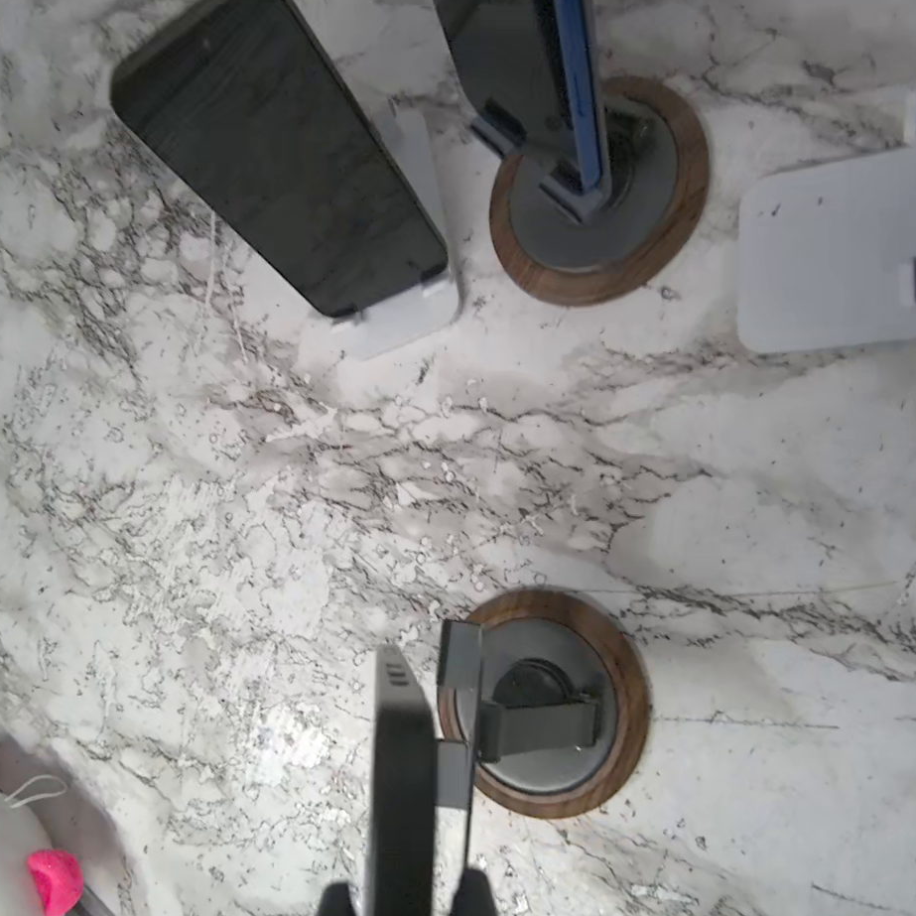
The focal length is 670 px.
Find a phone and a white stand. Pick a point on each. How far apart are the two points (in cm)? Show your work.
Phone: pixel (232, 98), depth: about 23.0 cm
White stand: pixel (834, 226), depth: about 25.2 cm
Gap in the image plane: about 22.5 cm
Depth gap = 25.2 - 23.0 = 2.2 cm
Distance = sqrt(gap in the image plane^2 + depth gap^2) = sqrt(22.5^2 + 2.2^2) = 22.6 cm
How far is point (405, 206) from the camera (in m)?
0.280
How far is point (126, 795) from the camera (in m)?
0.417
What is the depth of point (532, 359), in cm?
31.2
